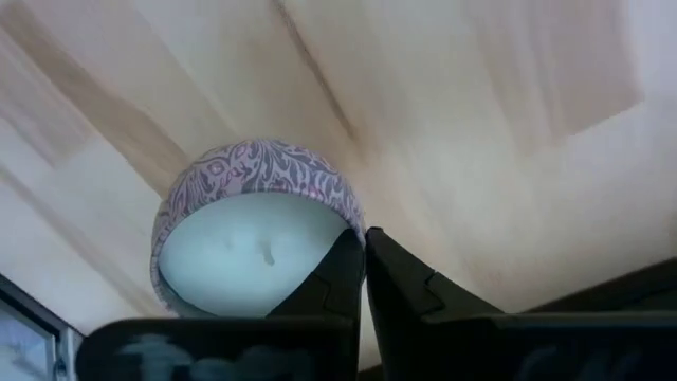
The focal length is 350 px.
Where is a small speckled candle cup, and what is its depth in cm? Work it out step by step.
Location: (259, 207)
Edge pixels: (156, 293), (328, 165)
Apparent size = sqrt((328 - 156)^2 + (293 - 165)^2) = 214 px
Physical size ≈ 6.4 cm
Depth = focal length * physical size / apparent size = 350 * 6.4 / 214 = 10.5 cm
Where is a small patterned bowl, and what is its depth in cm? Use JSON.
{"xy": [255, 165], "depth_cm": 9.2}
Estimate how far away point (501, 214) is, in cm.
14.7
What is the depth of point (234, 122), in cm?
13.0
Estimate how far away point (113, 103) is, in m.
0.13
